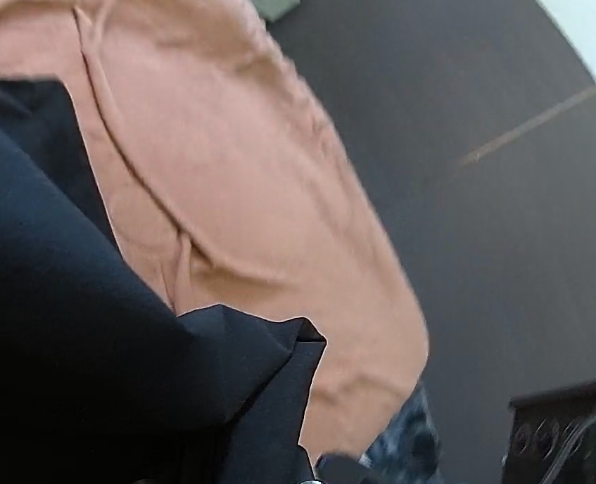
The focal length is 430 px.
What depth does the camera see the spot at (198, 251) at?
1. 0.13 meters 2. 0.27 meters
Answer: 2. 0.27 meters
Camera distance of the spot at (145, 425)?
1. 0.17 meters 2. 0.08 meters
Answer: 2. 0.08 meters
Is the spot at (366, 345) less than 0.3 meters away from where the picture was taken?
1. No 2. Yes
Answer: 1. No
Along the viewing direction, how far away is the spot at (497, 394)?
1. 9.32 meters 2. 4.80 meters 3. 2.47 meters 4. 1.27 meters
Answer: 4. 1.27 meters
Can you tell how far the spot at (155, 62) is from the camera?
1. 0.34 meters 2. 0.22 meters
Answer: 1. 0.34 meters
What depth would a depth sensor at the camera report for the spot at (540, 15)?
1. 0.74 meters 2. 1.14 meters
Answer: 2. 1.14 meters
